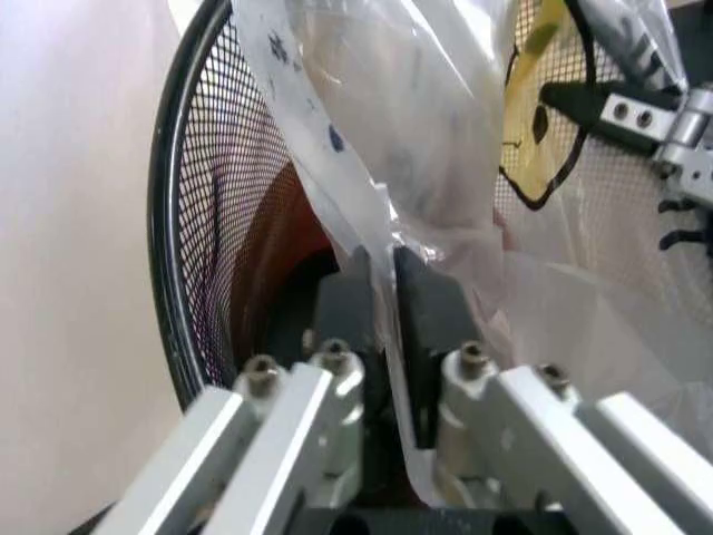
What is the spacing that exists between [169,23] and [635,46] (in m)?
0.348

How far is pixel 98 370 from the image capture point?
0.419 m

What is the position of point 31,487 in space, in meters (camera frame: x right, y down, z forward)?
(-0.395, 0.198, 0.439)

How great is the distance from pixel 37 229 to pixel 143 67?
152 millimetres

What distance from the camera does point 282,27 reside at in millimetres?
126

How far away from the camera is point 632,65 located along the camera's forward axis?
18.0 cm

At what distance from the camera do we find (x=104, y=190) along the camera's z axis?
0.351m

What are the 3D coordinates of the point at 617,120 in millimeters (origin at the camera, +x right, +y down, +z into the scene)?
(132, -57, 182)

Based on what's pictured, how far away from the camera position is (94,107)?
1.054 ft

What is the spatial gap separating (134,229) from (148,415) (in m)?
0.205

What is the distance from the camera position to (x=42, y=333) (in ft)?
1.234

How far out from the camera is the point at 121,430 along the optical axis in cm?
46.6

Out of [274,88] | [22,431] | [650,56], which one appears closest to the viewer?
[274,88]

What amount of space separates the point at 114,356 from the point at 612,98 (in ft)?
1.635

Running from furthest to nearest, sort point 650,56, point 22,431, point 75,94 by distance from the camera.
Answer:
1. point 22,431
2. point 75,94
3. point 650,56

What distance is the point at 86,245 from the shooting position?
0.362 meters

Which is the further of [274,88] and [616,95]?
[616,95]

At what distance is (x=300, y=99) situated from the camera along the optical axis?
129 mm

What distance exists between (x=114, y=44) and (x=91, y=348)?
0.250m

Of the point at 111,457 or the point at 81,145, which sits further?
the point at 111,457

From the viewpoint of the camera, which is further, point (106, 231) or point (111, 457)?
point (111, 457)

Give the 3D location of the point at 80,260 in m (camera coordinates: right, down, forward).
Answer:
(-0.280, -0.008, 0.365)
